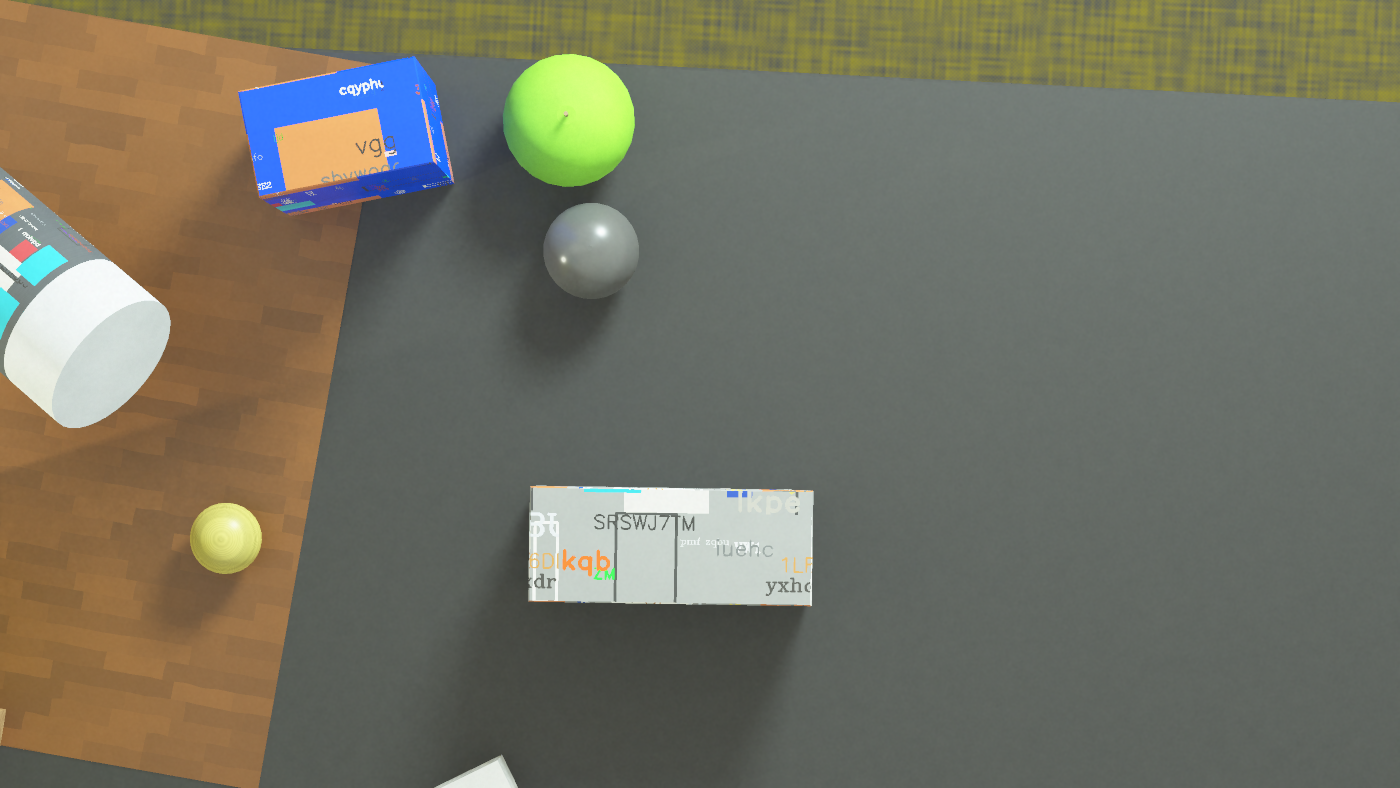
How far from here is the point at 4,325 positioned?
212.4 centimetres

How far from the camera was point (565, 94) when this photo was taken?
225.7 cm

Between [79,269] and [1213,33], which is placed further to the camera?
[1213,33]

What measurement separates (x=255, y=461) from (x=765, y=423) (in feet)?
1.019

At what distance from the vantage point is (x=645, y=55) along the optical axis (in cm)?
308.4

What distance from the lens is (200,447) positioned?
7.629 feet

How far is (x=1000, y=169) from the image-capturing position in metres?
2.327

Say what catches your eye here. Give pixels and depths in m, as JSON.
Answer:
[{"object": "box", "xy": [670, 545], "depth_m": 2.226}]

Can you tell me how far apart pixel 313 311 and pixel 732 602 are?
1.058 feet

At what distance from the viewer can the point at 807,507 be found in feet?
7.304

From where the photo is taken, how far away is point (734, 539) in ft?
7.303

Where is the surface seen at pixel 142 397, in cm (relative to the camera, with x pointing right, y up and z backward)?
(-33.9, -0.2, -232.6)

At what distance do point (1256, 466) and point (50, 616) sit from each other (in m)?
0.737

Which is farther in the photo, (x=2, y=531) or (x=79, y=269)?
(x=2, y=531)

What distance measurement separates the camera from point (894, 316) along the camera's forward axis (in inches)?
91.54

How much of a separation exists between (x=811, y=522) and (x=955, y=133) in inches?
10.61

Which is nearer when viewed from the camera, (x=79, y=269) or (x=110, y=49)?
(x=79, y=269)

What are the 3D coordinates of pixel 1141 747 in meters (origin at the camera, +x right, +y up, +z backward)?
(0.267, -0.214, -2.319)
